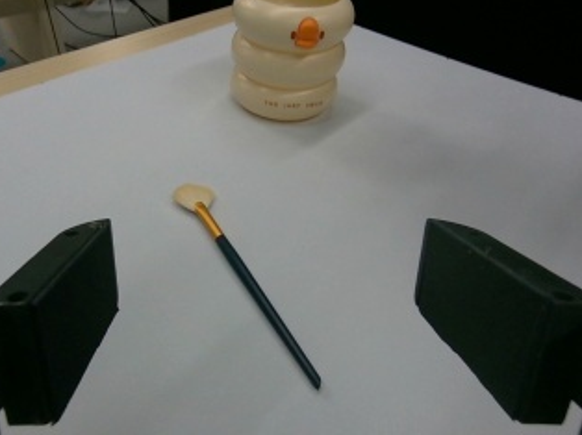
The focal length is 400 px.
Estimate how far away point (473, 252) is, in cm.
8.4
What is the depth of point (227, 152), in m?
0.337
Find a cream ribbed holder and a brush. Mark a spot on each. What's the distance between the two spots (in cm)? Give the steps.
Cream ribbed holder: at (293, 23), depth ≈ 30.7 cm
Brush: at (193, 197), depth ≈ 29.3 cm
Offset across the image ≈ 15.3 cm
Depth offset = 30.7 - 29.3 = 1.4 cm
Total distance = sqrt(offset across the image^2 + depth offset^2) = sqrt(15.3^2 + 1.4^2) = 15.4 cm
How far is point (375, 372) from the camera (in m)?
0.209
